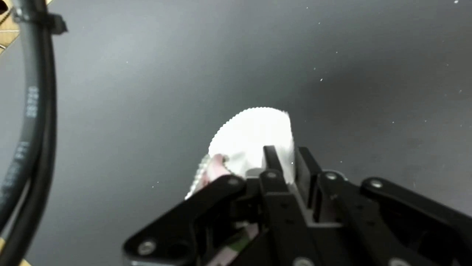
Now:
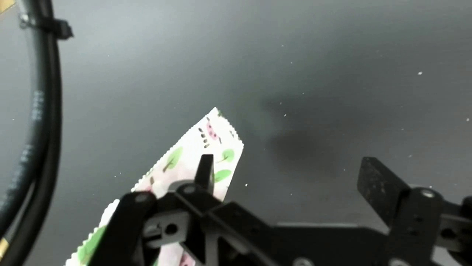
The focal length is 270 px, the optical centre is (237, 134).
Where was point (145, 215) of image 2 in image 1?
on the gripper
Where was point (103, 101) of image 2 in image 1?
[130, 111]
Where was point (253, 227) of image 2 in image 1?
on the gripper
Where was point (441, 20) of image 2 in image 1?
out of view
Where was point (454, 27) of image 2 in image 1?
out of view
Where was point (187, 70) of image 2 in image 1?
[211, 58]
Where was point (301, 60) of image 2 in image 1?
[328, 19]
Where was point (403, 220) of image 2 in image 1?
on the gripper
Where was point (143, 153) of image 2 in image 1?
[180, 155]
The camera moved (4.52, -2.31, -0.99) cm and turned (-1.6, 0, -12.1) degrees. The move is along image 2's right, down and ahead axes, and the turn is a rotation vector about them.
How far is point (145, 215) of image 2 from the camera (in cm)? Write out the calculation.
In image 1: it moves with the camera, so can't triangulate
Depth by eye ≈ 9.8 cm
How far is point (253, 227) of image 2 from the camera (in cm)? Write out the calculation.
In image 1: it moves with the camera, so can't triangulate
Depth by eye ≈ 8.6 cm
